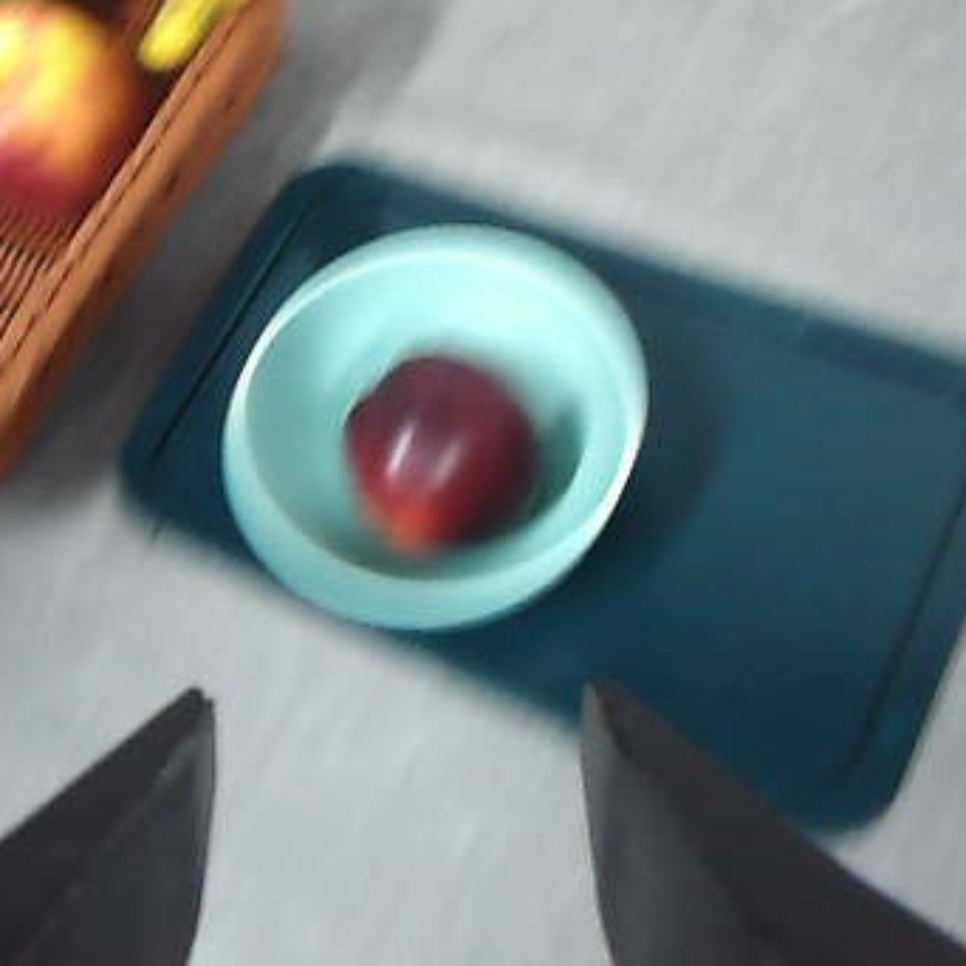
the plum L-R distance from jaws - right 1.4 cm
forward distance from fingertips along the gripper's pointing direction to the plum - 23.0 cm
